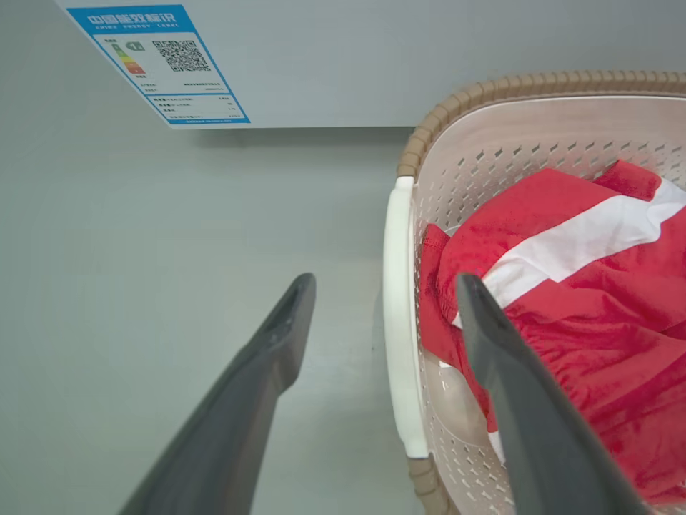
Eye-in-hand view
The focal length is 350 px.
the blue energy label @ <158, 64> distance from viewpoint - 10 inches.
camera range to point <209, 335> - 12 inches.
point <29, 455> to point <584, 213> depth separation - 3 inches.
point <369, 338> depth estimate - 12 inches.
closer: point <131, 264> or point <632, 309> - Point <632, 309>.
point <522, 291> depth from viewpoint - 8 inches.
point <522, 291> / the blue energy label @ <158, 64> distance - 11 inches.
